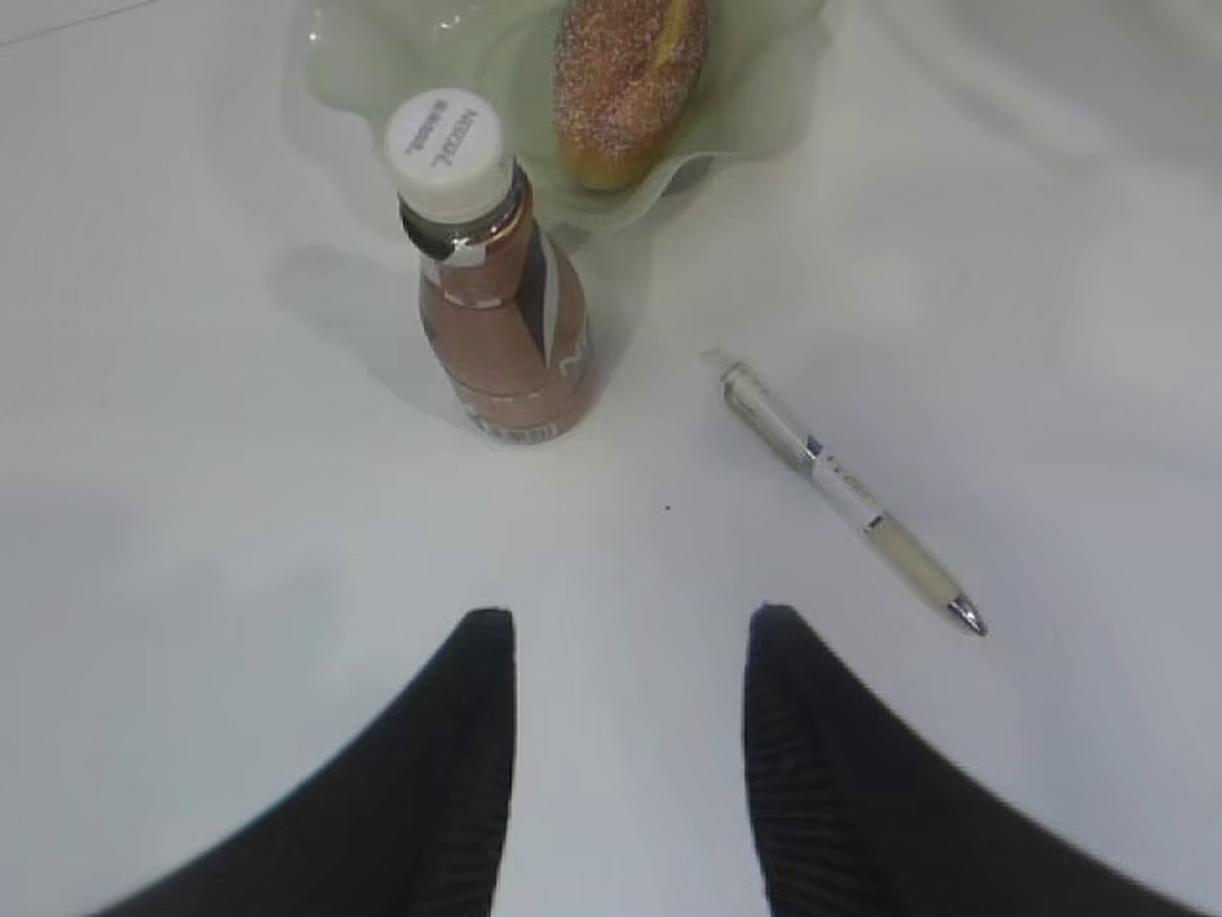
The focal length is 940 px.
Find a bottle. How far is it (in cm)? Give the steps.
Location: (503, 300)
Edges: (420, 299), (545, 237)
Apparent size = sqrt((545 - 420)**2 + (299 - 237)**2) = 140 px
Physical size ~ 4.5 cm
Depth = focal length * physical size / apparent size = 940 * 4.5 / 140 = 30.2 cm
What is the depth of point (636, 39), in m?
0.377
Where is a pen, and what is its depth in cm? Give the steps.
Location: (745, 392)
Edges: (706, 353), (981, 635)
Apparent size = sqrt((981 - 706)**2 + (635 - 353)**2) = 394 px
Physical size ~ 15.0 cm
Depth = focal length * physical size / apparent size = 940 * 15.0 / 394 = 35.8 cm
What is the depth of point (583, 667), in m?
0.350
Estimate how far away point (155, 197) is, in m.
0.435
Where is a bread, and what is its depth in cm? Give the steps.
Location: (631, 56)
Edges: (554, 95), (688, 95)
Apparent size = 688 - 554 = 134 px
Physical size ~ 5.5 cm
Depth = focal length * physical size / apparent size = 940 * 5.5 / 134 = 38.6 cm
